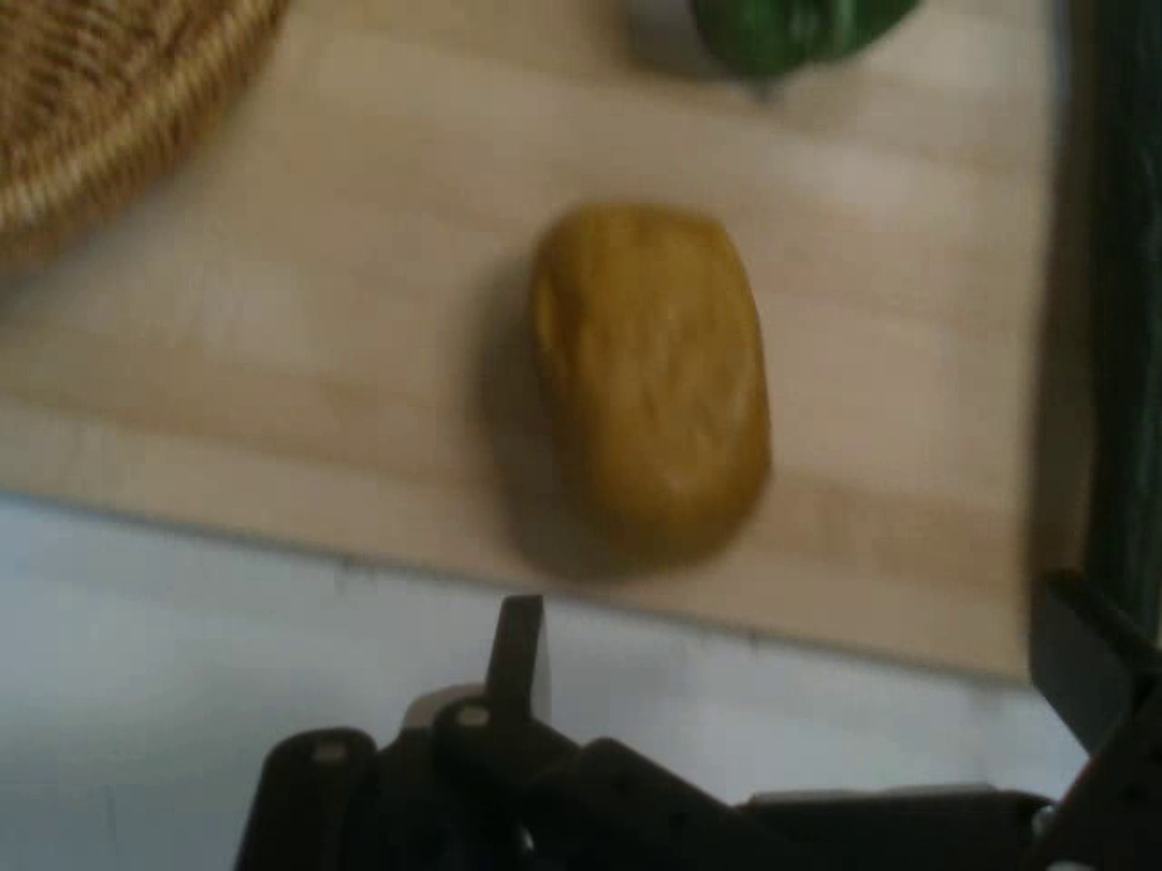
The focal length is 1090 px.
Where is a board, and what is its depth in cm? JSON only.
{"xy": [275, 363], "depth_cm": 30.2}
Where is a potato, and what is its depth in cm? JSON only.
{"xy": [652, 380], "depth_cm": 25.7}
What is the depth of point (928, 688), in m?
0.30
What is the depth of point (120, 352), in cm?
29.9
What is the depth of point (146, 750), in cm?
28.6
